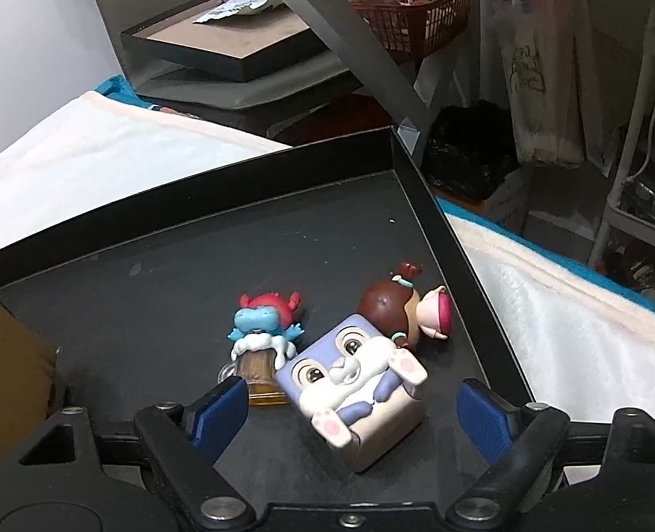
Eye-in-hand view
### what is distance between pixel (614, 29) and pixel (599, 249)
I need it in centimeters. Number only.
33.7

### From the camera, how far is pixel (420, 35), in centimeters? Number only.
46.4

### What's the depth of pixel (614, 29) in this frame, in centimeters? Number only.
46.0

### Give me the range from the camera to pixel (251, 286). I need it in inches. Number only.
9.5

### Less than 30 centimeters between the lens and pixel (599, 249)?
No

